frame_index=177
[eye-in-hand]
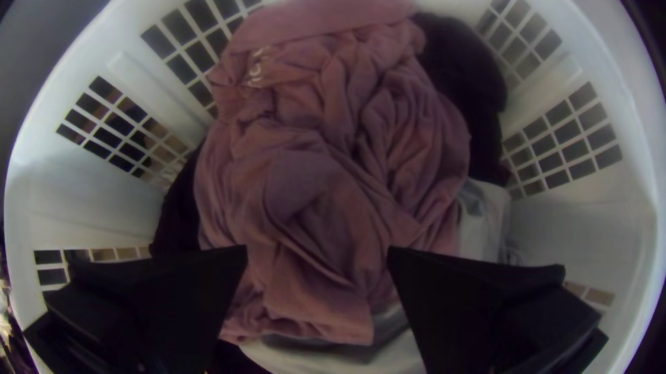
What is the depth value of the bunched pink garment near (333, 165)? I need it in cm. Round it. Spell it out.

fourteen centimetres

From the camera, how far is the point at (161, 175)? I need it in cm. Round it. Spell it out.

twenty-six centimetres

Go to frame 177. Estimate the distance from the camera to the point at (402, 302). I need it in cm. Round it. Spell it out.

nine centimetres

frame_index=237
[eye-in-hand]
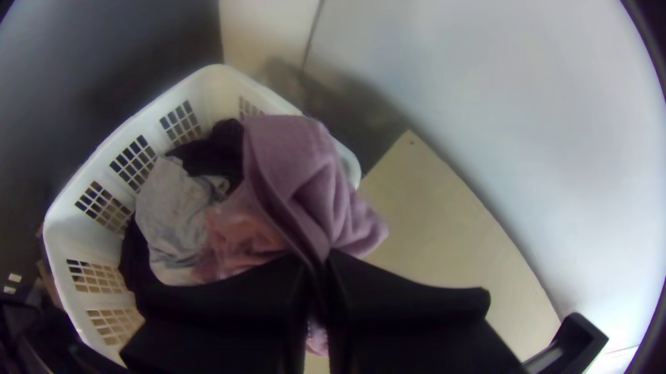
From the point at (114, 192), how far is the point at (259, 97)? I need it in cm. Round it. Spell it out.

thirty-nine centimetres

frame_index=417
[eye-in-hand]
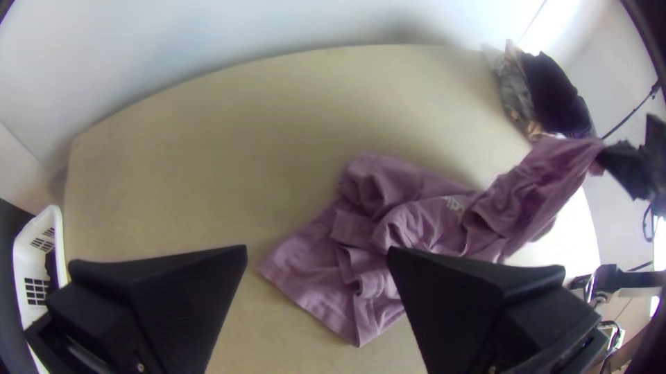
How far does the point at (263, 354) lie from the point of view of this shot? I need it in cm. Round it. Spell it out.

twenty-three centimetres

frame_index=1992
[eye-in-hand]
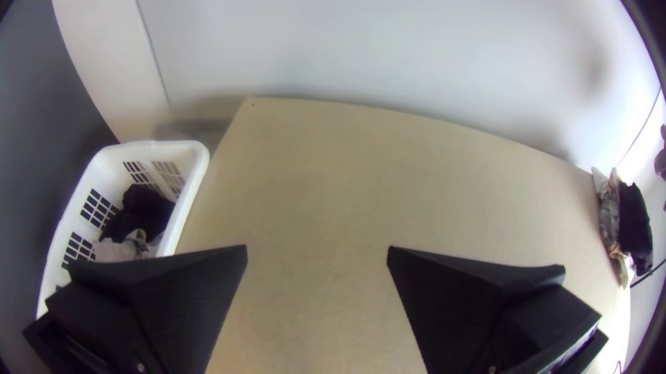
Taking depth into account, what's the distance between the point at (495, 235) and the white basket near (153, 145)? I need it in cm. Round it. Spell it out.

sixty-three centimetres

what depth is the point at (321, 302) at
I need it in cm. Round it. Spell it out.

twenty-five centimetres

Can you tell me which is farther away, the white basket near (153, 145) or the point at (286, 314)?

the white basket near (153, 145)

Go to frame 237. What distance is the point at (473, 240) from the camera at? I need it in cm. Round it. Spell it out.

thirty-eight centimetres

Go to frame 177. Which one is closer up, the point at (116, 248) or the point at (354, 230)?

the point at (354, 230)

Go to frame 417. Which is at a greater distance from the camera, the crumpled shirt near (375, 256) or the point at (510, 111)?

the point at (510, 111)

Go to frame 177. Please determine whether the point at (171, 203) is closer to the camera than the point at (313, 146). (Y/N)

N

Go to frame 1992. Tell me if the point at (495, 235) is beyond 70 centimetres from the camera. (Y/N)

N

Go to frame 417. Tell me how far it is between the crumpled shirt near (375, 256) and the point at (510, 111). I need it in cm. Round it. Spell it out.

forty-seven centimetres

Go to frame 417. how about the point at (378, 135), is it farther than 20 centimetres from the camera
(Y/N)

Y

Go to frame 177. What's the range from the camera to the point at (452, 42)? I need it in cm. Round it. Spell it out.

seventeen centimetres

